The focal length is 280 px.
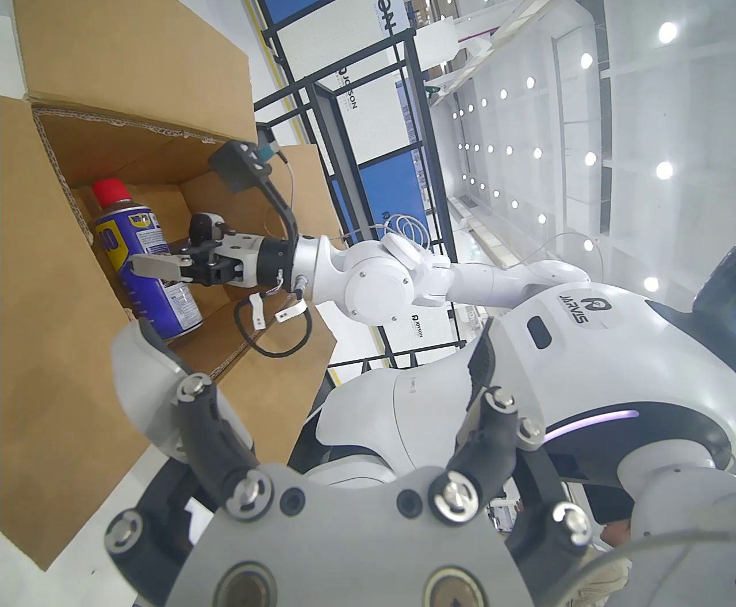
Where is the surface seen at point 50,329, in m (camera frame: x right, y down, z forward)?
(-0.159, 0.011, 0.134)

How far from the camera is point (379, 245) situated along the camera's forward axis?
31.2 cm

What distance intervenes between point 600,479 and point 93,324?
0.541 metres

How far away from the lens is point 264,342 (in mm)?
328

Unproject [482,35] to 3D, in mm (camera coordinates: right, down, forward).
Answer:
(2055, -4285, 3997)

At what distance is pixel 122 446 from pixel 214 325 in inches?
10.08

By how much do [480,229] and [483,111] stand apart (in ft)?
7.618

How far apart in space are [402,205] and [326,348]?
9.639ft

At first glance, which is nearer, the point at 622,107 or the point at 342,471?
the point at 342,471

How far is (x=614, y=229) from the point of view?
4.025 m

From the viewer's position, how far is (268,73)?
232.3 centimetres

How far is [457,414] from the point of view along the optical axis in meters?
0.443

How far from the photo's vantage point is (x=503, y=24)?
3632 mm

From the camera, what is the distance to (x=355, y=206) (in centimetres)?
111.6

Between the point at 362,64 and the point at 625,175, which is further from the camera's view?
the point at 625,175

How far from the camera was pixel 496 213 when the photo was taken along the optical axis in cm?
591.8

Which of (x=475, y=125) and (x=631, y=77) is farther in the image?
(x=475, y=125)
